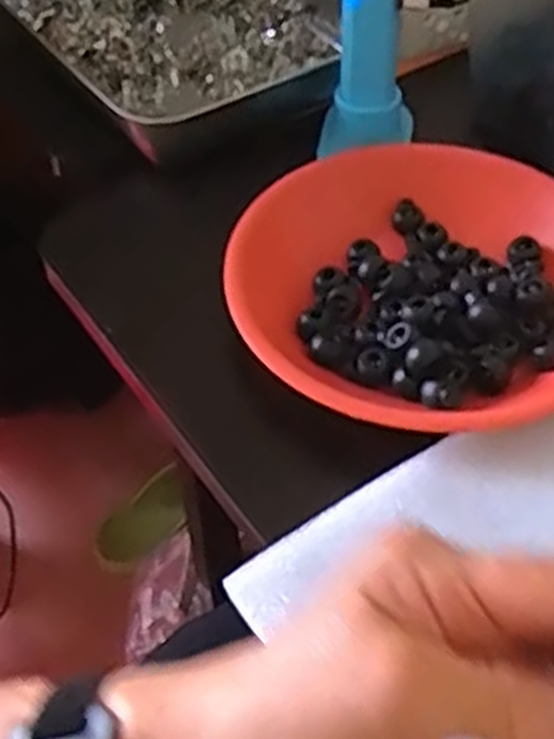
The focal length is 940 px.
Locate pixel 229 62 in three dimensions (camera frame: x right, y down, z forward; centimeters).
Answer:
(-3.1, -20.4, 61.7)

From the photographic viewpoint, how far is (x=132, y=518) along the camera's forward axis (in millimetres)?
1208

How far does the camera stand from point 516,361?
43.6 centimetres

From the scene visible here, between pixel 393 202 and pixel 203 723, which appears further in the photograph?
pixel 393 202

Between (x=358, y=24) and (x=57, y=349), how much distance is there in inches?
23.06

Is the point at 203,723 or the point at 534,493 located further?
the point at 534,493

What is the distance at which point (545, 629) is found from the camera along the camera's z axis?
25.9cm

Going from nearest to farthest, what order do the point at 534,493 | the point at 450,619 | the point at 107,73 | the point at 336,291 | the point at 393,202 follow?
the point at 450,619 → the point at 534,493 → the point at 336,291 → the point at 393,202 → the point at 107,73

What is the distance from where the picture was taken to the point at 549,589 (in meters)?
0.26

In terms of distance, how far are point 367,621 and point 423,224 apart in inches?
11.39

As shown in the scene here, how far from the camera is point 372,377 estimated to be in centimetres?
43.0

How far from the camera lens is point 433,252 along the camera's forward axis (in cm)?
48.1

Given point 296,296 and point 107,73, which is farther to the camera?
point 107,73

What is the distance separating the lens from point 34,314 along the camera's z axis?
3.097 feet

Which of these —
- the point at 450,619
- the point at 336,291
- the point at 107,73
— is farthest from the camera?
the point at 107,73

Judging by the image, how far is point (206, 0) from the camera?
0.67 m

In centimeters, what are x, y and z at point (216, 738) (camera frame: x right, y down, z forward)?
(-1.6, 10.0, 26.1)

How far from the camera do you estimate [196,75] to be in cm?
61.7

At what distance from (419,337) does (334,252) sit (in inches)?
3.44

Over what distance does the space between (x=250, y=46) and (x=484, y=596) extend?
46.7 cm

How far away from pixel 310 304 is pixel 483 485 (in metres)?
0.13

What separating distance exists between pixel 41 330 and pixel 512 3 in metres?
0.55

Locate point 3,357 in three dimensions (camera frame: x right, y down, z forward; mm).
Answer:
(-280, -13, 970)
